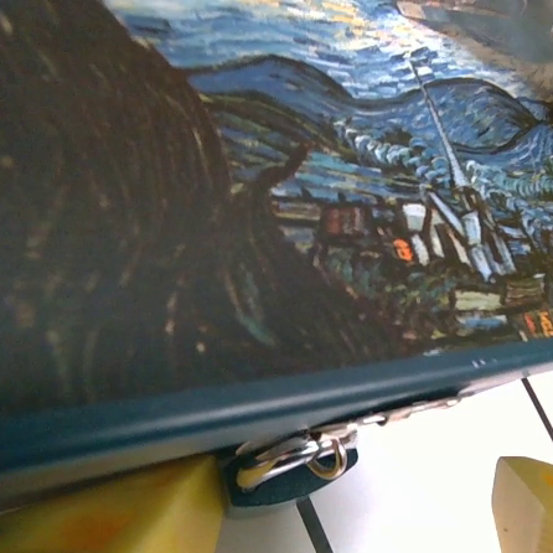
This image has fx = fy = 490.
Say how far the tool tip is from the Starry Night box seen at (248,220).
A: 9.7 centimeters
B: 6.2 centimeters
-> B
